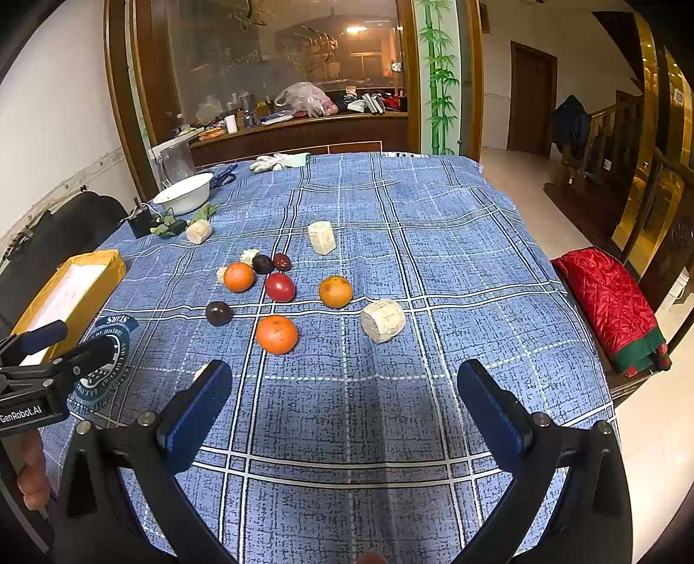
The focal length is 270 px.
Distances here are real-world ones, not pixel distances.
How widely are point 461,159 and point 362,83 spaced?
56.9 cm

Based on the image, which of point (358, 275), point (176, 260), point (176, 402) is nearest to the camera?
point (176, 402)

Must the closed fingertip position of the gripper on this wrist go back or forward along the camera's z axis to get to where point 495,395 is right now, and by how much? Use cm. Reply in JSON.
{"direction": "back", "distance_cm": 5.7}

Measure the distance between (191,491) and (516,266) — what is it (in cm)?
35.7

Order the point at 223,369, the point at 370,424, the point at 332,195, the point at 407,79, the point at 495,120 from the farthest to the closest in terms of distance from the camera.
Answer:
the point at 495,120, the point at 407,79, the point at 332,195, the point at 370,424, the point at 223,369

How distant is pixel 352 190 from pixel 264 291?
0.251 metres

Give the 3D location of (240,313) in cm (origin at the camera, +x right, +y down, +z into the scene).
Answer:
(-10.0, 2.6, 24.6)

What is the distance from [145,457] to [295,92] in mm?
1043

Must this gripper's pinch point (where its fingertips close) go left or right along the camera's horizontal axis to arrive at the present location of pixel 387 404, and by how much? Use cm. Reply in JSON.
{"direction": "right", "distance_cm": 2.9}

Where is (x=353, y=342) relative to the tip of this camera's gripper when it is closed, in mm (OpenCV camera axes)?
(7, 9, 80)

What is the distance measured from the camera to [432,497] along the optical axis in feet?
0.371

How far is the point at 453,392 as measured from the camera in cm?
16.6

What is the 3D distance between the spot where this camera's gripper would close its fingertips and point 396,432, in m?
0.069

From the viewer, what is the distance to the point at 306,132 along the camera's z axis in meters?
0.803

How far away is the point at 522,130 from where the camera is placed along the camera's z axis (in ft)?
9.217

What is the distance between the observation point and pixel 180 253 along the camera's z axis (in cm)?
33.8

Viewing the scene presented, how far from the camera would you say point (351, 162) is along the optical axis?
1.655 ft

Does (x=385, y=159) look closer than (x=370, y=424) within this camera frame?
No

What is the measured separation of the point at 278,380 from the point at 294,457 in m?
0.061

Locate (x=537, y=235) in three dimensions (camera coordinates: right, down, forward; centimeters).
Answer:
(138.6, -36.1, 152.1)

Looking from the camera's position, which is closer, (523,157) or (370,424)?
(370,424)

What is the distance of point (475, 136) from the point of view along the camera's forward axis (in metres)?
0.756

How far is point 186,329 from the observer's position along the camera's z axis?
23.3 cm

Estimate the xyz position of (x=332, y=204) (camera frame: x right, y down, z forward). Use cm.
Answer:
(-1.8, -12.6, 39.9)

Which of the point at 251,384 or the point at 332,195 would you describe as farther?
the point at 332,195

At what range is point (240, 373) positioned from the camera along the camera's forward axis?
7.63 inches

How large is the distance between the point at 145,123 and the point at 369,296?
132.4 centimetres
